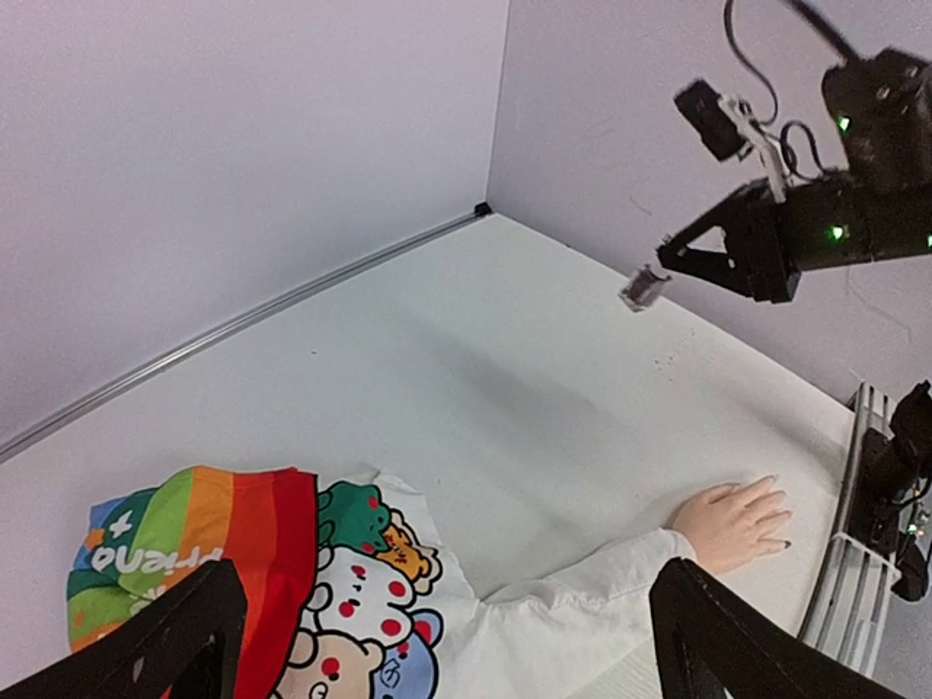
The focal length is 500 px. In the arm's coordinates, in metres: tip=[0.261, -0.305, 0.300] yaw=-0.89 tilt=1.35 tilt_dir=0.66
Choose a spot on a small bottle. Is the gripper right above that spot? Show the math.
Small bottle: pixel (644, 287)
Spot straight below the gripper: below the image
Error right in the image ≈ 0.151 m
Error up in the image ≈ 0.265 m
Image right, in the arm's axes = (cos(yaw), sin(yaw)) = (cos(-0.89), sin(-0.89)) = (0.629, -0.777)
Image up, in the arm's axes = (-sin(yaw), cos(yaw)) = (0.777, 0.629)
Move = error right × image right + error up × image up = 0.151 × (0.629, -0.777) + 0.265 × (0.777, 0.629) = (0.301, 0.049) m
New position = tip + move = (0.261, -0.305) + (0.301, 0.049) = (0.562, -0.256) m
Distance to move = √(0.301² + 0.049²) = 0.305 m
Lined up (within 0.02 m)? 0.305 ≥ 0.02, so no
